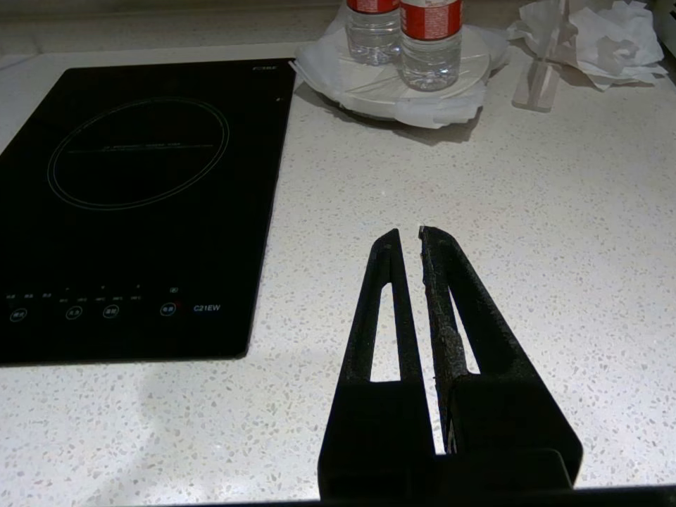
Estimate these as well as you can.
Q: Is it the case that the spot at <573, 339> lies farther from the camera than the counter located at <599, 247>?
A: no
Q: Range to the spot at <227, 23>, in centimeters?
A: about 64.0 centimeters
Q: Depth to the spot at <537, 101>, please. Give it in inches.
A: about 19.9 inches
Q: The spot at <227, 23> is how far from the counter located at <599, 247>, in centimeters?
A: about 55.6 centimeters
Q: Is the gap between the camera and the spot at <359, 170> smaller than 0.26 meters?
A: no
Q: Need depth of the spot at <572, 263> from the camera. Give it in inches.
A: about 14.7 inches
